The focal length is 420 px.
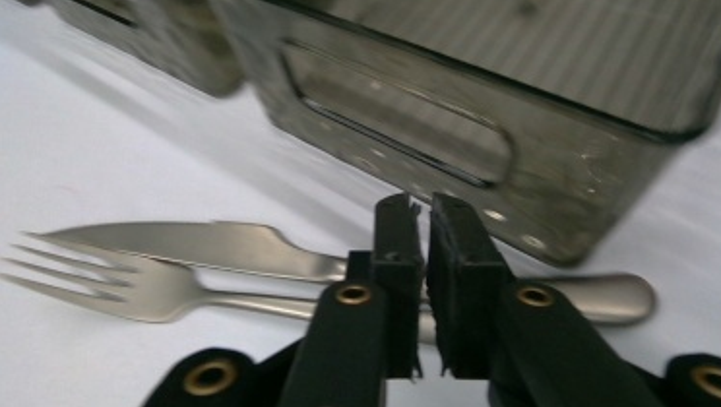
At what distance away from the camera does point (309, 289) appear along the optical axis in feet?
0.509

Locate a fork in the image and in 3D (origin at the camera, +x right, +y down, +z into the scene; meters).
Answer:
(150, 285), at (-0.080, 0.032, 0.165)

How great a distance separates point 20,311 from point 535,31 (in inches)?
10.11

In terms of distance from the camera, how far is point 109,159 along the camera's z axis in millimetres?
203

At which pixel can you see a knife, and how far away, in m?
(200, 245), 0.170 m

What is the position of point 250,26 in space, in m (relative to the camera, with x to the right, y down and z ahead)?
(-0.036, -0.059, 0.140)

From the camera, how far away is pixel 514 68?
19.4 cm

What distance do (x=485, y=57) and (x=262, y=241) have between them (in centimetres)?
13.5

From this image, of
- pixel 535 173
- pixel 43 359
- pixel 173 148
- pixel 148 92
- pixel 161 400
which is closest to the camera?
pixel 161 400

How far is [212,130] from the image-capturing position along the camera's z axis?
202 millimetres

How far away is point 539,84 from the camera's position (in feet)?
0.615

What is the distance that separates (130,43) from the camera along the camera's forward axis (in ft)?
0.729

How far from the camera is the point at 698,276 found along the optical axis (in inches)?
5.40

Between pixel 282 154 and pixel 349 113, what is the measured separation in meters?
0.036

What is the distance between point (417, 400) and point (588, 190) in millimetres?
80

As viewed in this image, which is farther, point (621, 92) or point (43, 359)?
point (621, 92)

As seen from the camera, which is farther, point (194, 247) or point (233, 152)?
point (233, 152)

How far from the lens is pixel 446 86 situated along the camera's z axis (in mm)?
105

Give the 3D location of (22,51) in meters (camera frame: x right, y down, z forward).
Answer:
(-0.202, -0.091, 0.257)
